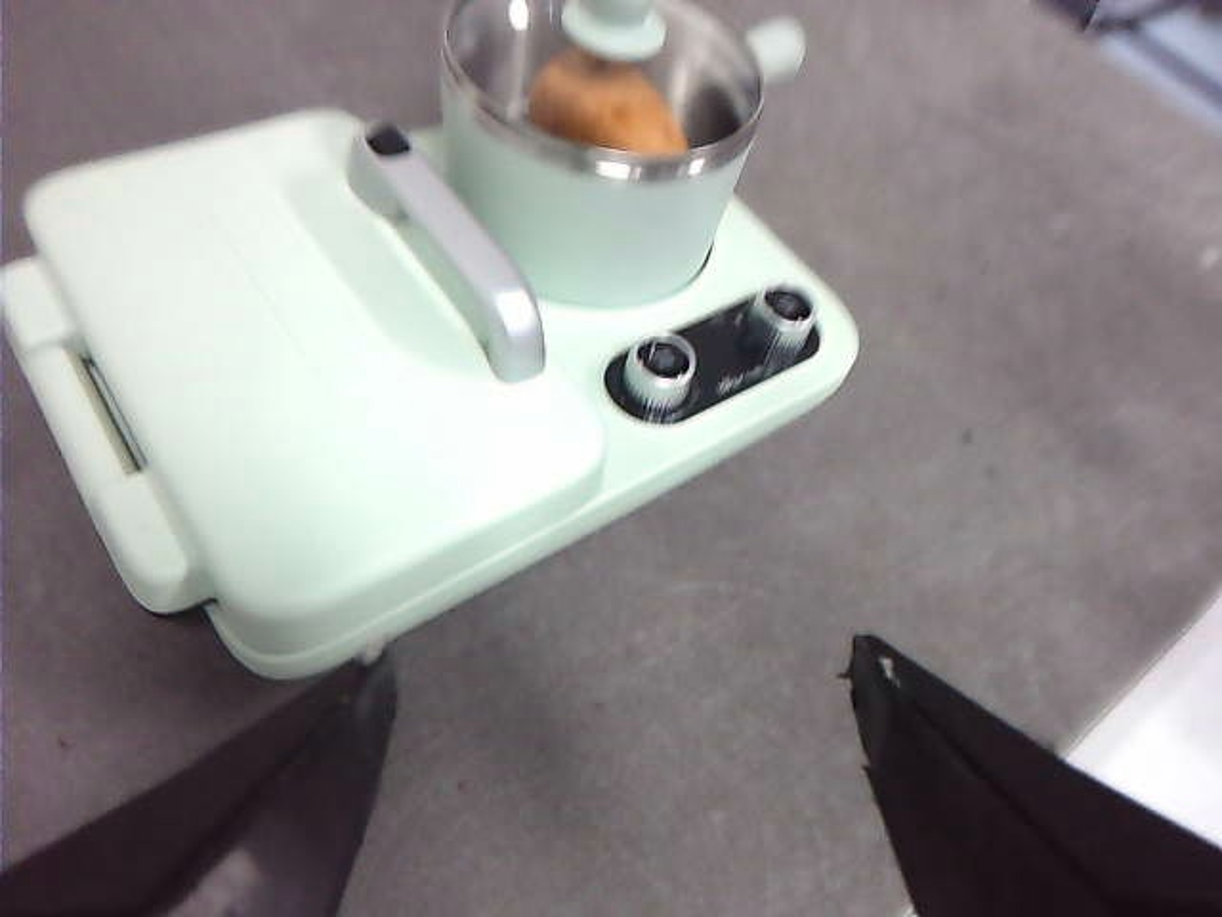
1. 6 cm of clearance, enough for the knob at (659,367)? (yes/no)
yes
